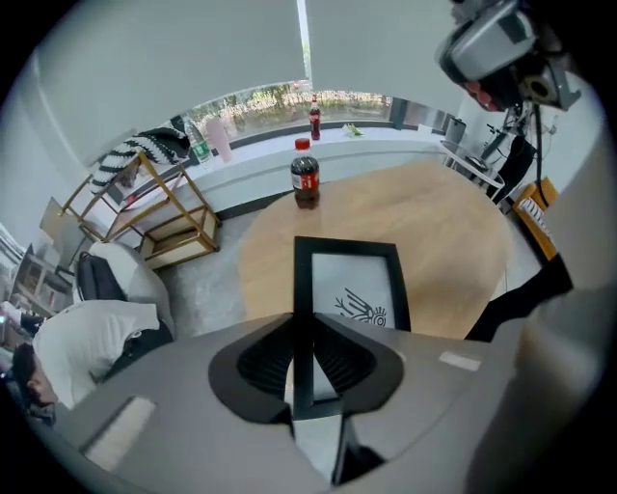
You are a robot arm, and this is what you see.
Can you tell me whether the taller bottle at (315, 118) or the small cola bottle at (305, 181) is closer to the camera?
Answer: The small cola bottle
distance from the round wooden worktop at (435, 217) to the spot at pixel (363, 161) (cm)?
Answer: 82 cm
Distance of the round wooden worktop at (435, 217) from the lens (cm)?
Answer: 32 cm
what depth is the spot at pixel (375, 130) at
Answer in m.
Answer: 0.93 m
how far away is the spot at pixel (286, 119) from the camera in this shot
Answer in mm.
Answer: 874 mm
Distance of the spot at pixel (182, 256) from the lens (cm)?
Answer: 77 cm
